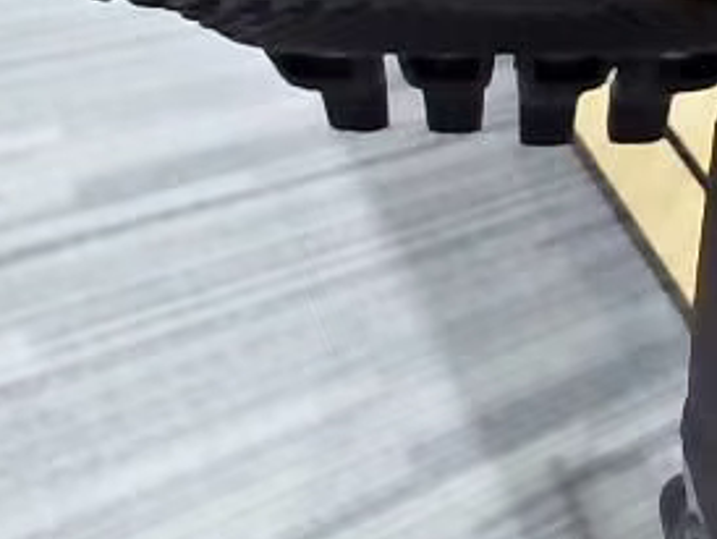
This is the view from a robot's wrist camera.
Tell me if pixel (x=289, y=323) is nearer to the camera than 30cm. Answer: nope
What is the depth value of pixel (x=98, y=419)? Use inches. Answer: 24.3in
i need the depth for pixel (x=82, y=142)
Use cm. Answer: 71.7cm
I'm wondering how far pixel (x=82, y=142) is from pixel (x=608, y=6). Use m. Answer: 0.707m
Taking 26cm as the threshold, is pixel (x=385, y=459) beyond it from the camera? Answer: yep
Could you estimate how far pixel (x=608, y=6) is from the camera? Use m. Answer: 0.063m
